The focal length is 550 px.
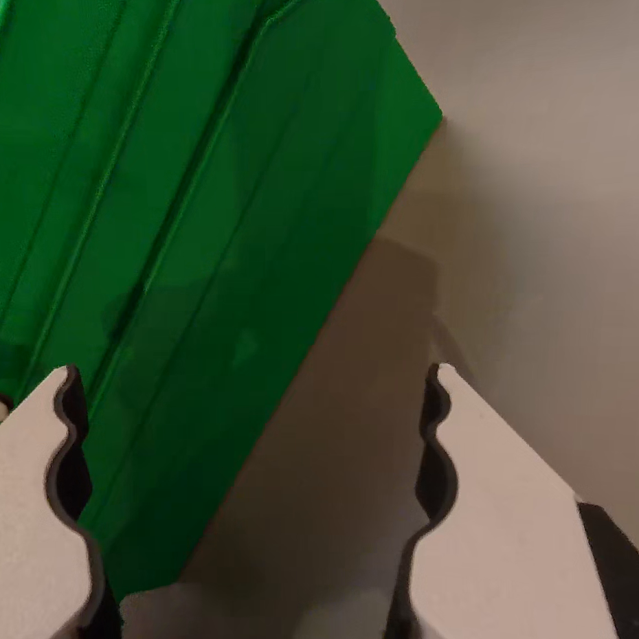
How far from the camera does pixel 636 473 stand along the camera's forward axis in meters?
0.173

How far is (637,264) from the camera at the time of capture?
19.3 cm

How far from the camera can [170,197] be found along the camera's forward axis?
181 millimetres

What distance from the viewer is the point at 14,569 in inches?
2.59

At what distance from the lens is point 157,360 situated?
20.4 centimetres

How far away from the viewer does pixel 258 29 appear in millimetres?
179

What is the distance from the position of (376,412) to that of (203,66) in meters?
0.140

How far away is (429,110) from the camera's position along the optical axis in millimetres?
248

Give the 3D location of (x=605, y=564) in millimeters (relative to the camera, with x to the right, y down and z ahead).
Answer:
(39, 35, 78)

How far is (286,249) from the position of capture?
22.5 cm

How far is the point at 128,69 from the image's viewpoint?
0.519 feet

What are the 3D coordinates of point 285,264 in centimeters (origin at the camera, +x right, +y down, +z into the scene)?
(-1.6, -1.9, 22.9)

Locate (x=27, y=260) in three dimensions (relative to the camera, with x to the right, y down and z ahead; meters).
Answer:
(-0.086, -0.016, 0.157)
